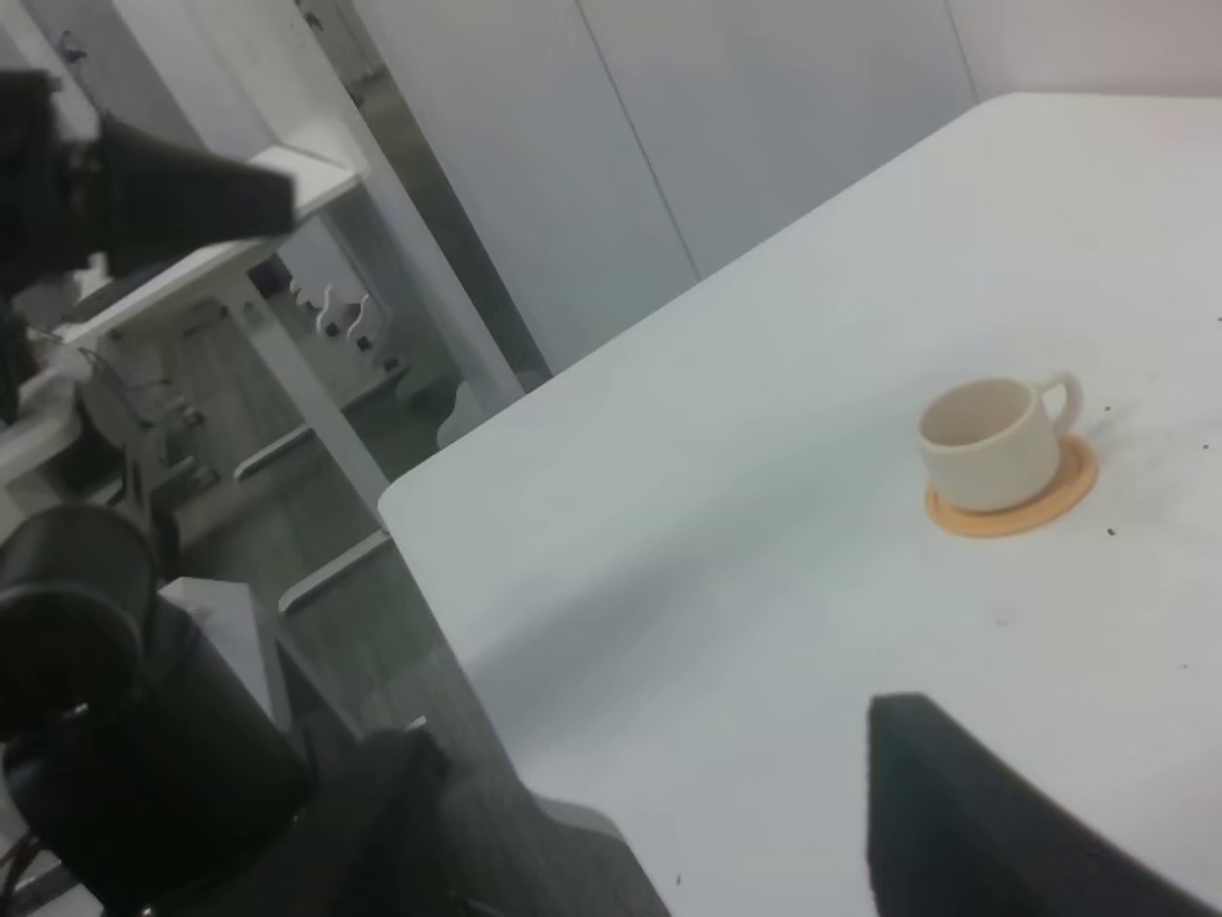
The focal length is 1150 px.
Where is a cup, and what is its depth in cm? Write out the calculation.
Location: (990, 438)
Edge pixels: (920, 450), (1059, 439)
Apparent size = √((1059 − 920)² + (450 − 439)²) = 139 px
Actual size ≈ 5.6 cm
Depth = focal length × actual size / apparent size = 1150 × 5.6 / 139 = 46.3 cm
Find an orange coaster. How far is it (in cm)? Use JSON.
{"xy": [1075, 478], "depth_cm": 48.3}
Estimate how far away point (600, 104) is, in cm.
127.7
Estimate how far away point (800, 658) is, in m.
0.464
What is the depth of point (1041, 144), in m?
0.786
